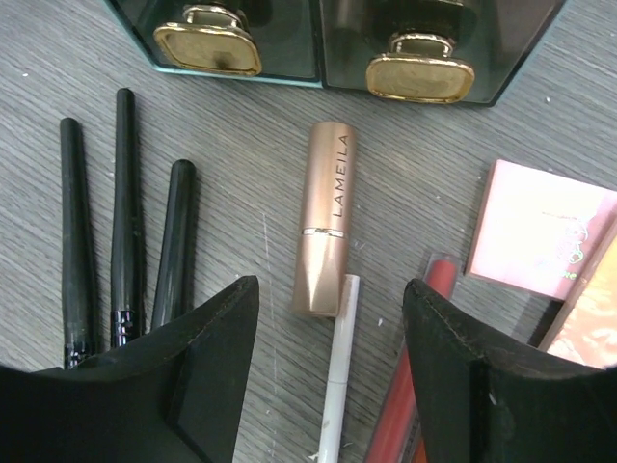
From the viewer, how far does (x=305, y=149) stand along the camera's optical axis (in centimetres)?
19.2

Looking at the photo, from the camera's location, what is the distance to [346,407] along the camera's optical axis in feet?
0.54

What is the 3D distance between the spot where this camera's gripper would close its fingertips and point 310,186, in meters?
0.05

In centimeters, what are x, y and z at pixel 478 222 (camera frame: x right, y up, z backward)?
(7.3, 0.4, -17.3)

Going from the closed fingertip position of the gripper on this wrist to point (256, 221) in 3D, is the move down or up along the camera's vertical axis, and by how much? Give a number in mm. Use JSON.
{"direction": "up", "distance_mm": 24}

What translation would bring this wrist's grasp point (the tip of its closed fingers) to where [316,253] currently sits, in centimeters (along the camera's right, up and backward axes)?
(-0.4, 1.1, -1.8)

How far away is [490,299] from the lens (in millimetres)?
170

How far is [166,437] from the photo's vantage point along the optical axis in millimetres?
72

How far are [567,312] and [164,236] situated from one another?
6.40 inches

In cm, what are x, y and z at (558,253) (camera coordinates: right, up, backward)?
(10.1, -0.9, -16.1)

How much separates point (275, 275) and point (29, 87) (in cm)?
15.4

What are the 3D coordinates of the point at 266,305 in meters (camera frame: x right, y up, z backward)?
(-0.017, -0.031, -0.177)

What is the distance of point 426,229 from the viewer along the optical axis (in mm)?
179

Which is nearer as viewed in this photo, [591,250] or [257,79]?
[591,250]

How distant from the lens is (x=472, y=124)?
0.619ft

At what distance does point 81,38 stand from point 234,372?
0.633ft

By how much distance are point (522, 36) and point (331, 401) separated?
5.99 inches

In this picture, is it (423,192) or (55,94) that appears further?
(55,94)

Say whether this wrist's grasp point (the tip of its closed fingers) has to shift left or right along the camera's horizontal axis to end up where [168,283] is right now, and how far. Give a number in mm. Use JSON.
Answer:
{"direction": "left", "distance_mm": 64}

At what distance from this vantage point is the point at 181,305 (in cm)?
17.4

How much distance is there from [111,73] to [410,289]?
0.18 metres

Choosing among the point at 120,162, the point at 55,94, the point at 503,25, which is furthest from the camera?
the point at 55,94

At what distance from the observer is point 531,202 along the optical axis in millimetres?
167

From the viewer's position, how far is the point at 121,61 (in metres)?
0.21

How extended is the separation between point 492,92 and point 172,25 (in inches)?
5.05

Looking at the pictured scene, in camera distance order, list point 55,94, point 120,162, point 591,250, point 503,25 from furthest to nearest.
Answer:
1. point 55,94
2. point 120,162
3. point 591,250
4. point 503,25

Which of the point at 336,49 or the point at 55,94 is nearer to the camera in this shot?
the point at 336,49
